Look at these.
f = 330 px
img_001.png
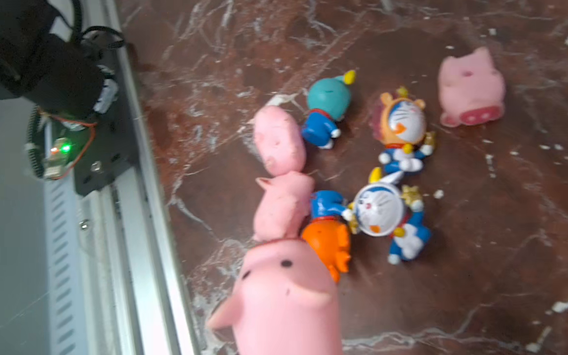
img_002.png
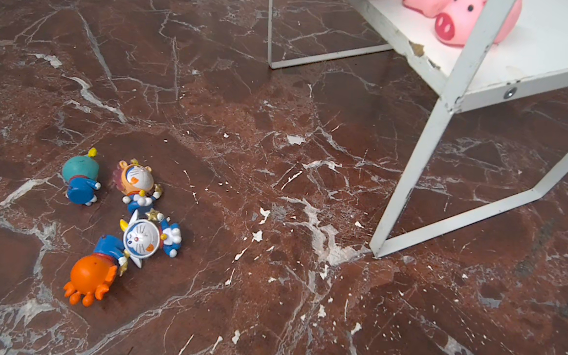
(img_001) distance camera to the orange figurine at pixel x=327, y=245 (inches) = 7.2
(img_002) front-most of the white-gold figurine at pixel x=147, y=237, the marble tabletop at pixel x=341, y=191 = white-gold figurine
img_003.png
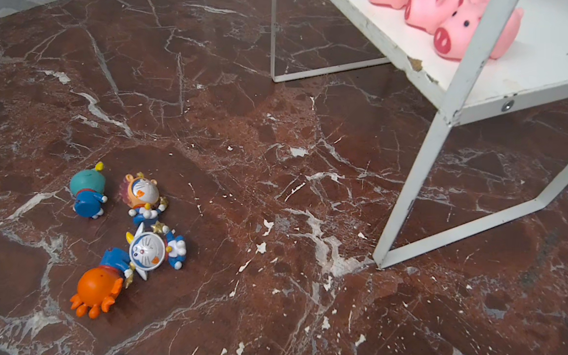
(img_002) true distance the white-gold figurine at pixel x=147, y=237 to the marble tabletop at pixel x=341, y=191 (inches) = 7.2
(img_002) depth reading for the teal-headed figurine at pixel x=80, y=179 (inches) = 11.7
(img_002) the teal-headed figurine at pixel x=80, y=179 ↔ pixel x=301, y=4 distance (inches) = 18.1
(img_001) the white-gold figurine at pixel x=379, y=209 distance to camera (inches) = 7.0
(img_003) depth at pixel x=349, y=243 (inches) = 12.0
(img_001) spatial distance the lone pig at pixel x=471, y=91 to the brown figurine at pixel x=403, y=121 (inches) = 1.4
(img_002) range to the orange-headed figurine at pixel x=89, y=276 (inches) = 9.5
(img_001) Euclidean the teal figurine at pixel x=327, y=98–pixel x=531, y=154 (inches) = 4.7
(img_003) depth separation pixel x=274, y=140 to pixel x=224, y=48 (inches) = 5.1
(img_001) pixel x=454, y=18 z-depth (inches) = 9.0
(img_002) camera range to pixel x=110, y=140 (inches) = 14.1
